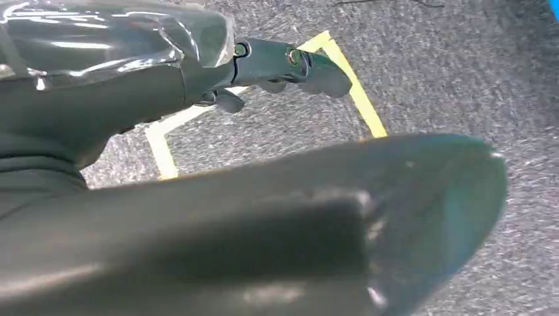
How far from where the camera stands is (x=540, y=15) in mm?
262

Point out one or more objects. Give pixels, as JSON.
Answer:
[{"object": "yellow floor marking", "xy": [355, 92]}]
